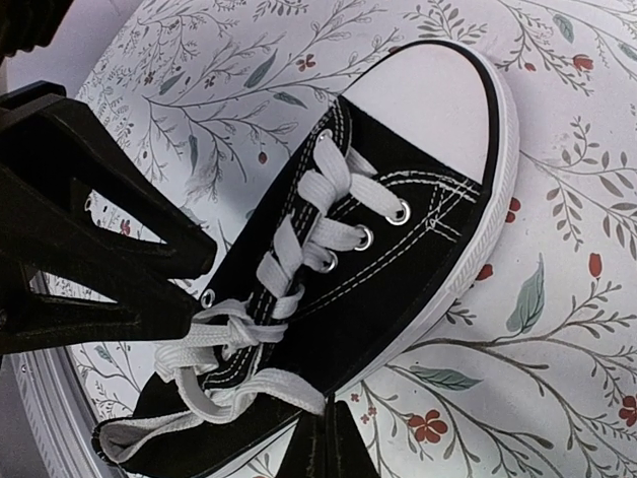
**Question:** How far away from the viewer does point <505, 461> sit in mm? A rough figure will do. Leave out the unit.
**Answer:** 104

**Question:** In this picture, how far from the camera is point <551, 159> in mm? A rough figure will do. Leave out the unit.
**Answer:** 124

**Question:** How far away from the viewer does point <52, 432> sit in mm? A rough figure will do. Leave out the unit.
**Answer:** 247

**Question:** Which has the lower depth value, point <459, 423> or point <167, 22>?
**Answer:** point <459, 423>

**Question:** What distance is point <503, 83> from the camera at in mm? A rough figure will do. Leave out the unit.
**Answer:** 111

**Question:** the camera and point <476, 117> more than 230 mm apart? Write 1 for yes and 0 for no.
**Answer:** 0

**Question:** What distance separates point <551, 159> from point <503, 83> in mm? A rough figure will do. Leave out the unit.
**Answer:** 41

